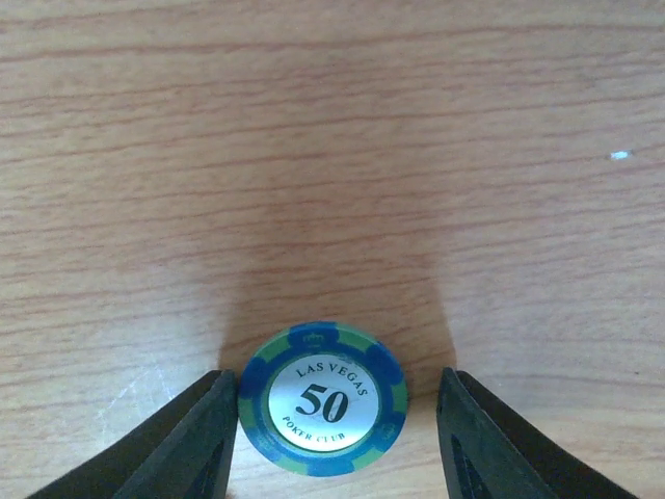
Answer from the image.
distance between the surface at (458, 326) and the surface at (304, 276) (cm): 4
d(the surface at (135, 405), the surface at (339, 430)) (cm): 5
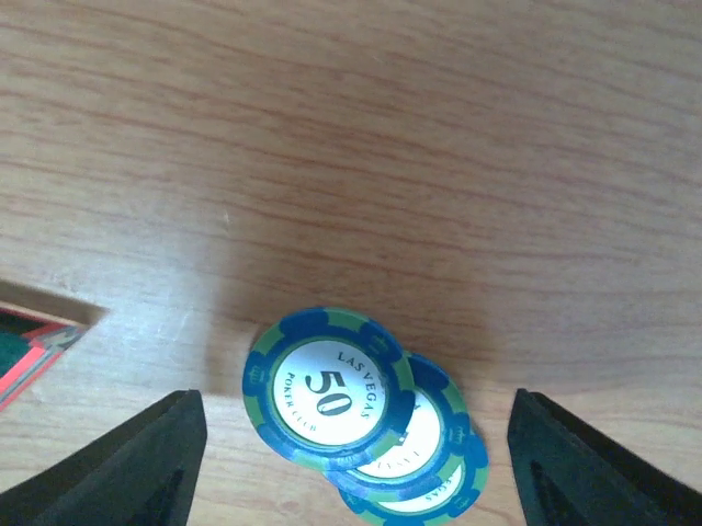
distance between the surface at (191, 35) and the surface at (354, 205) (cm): 4
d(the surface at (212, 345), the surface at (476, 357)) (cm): 6
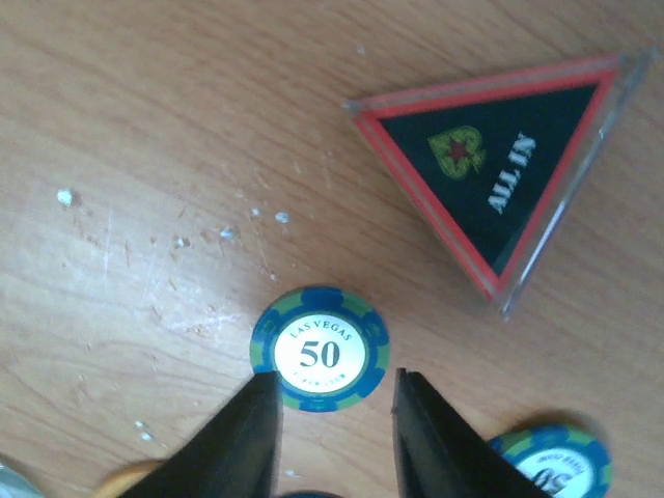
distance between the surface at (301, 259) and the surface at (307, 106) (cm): 4
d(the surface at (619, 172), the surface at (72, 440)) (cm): 18
